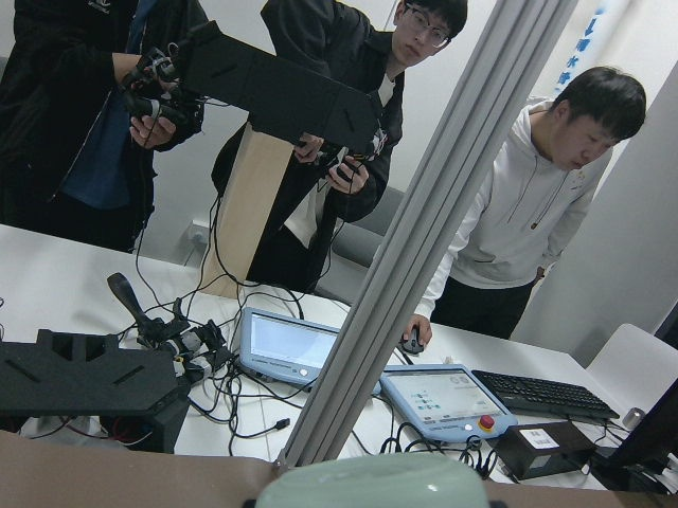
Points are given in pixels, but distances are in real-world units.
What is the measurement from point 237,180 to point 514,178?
2.603 feet

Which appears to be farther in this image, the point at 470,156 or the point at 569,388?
the point at 569,388

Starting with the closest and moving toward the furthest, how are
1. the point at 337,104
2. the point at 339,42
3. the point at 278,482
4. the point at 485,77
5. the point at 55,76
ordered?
the point at 278,482 < the point at 485,77 < the point at 337,104 < the point at 55,76 < the point at 339,42

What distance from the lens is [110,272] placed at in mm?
1067

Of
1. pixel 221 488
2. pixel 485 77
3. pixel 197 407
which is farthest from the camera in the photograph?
pixel 197 407

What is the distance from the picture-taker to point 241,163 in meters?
1.030

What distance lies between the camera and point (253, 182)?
1045 millimetres

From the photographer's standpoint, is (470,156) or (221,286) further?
(221,286)

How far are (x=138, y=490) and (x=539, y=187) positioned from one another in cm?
127.2

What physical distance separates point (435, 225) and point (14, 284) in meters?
0.810

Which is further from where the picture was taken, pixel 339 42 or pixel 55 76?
pixel 339 42

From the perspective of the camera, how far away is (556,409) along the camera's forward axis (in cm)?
125.1

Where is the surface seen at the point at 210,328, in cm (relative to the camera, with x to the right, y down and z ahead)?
(-24.1, 13.4, 91.9)

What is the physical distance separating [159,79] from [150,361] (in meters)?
0.621

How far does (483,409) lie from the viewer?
3.581ft

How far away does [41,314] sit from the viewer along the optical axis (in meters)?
0.865

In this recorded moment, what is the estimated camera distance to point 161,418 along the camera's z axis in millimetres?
615

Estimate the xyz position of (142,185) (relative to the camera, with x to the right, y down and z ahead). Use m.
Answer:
(-0.545, -0.197, 1.362)

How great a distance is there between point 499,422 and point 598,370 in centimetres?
153.4

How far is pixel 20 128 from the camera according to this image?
1.158 m

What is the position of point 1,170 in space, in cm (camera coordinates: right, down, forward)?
(-83.7, -21.3, 121.4)

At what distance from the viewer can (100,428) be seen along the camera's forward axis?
65.3 cm

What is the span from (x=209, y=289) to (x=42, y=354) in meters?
0.522
